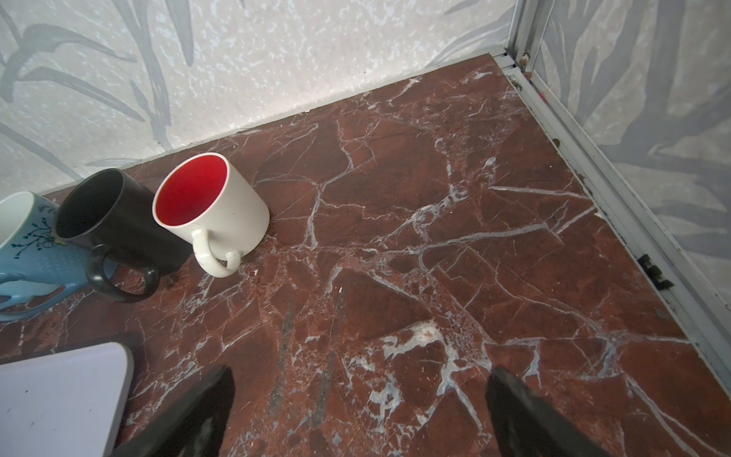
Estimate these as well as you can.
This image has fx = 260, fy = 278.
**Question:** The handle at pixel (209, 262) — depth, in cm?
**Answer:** 23.6 centimetres

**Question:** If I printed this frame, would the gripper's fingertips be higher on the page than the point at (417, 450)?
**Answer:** yes

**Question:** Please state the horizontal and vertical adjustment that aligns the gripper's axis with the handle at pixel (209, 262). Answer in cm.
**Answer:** left: 13.2 centimetres and down: 4.3 centimetres

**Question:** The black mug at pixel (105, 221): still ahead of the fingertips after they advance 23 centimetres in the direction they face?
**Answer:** no

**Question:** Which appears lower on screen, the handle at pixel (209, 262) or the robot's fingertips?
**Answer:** the robot's fingertips

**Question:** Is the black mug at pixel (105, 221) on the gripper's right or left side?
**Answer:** left

